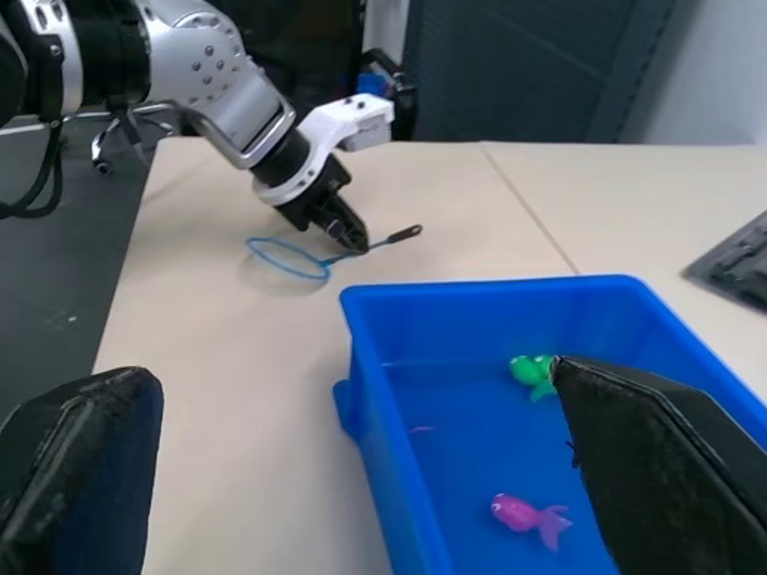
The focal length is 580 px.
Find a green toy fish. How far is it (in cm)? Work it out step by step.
Pixel: (530, 369)
Edge pixels: (530, 358), (534, 401)
Apparent size = √((534 − 530)² + (401 − 358)²) = 43 px
Real size ≈ 2.8 cm
Distance = focal length × real size ÷ apparent size = 580 × 2.8 ÷ 43 = 37.8 cm
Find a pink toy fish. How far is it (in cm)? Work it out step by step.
Pixel: (511, 510)
Edge pixels: (496, 496), (563, 531)
Apparent size = √((563 − 496)² + (531 − 496)²) = 76 px
Real size ≈ 3.6 cm
Distance = focal length × real size ÷ apparent size = 580 × 3.6 ÷ 76 = 27.5 cm
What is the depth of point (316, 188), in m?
0.442
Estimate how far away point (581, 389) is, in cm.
9.2
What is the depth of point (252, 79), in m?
0.384
